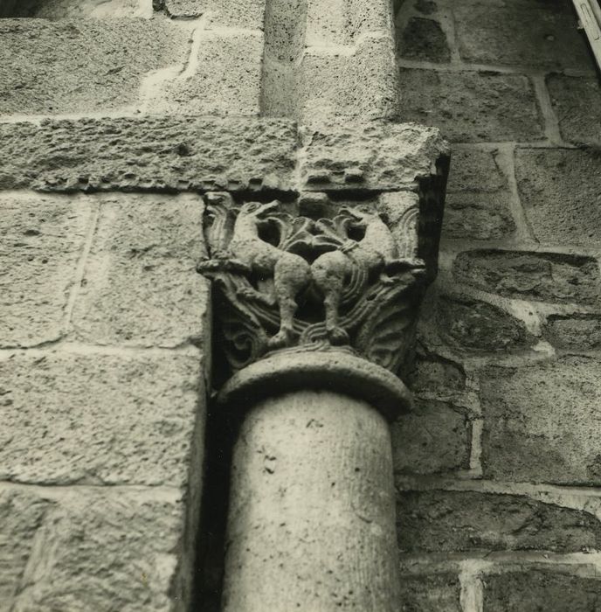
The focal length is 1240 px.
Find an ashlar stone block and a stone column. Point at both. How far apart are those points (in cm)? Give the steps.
Ashlar stone block: pixel (143, 273), depth ≈ 211.6 cm
Stone column: pixel (314, 392), depth ≈ 199.8 cm
Offset across the image ≈ 35.1 cm
Depth offset = 211.6 - 199.8 = 11.8 cm
Straight-line distance = sqrt(offset across the image^2 + depth offset^2) = sqrt(35.1^2 + 11.8^2) = 37.0 cm
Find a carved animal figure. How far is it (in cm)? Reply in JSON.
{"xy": [270, 265], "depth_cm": 210.4}
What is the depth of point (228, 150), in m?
2.305
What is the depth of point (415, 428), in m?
2.280
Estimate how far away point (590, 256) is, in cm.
259.5
